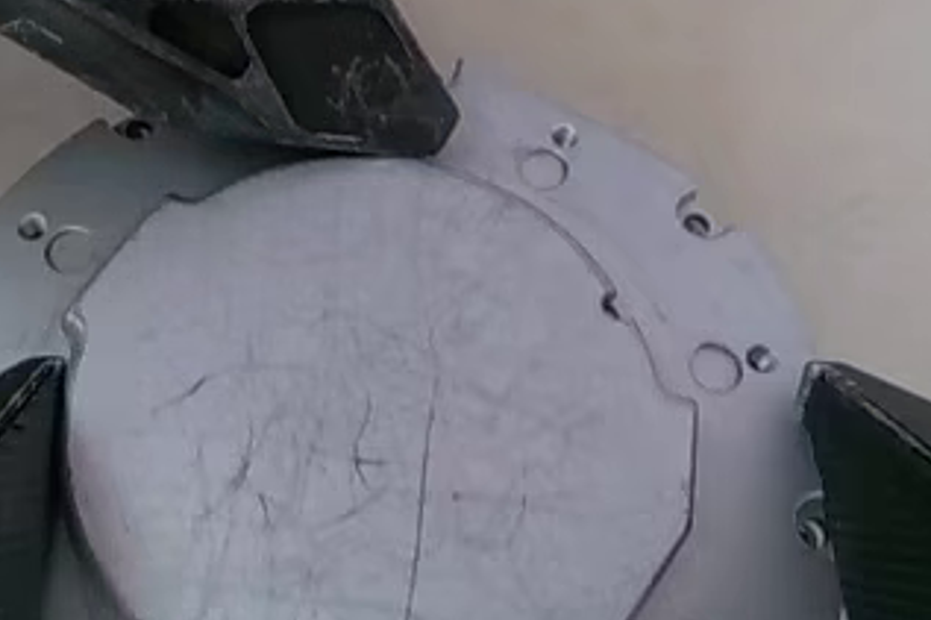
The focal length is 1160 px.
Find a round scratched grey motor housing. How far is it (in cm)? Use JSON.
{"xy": [444, 615], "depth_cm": 9.1}
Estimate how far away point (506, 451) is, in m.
0.097
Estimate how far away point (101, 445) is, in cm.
9.7
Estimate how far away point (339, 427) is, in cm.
9.8
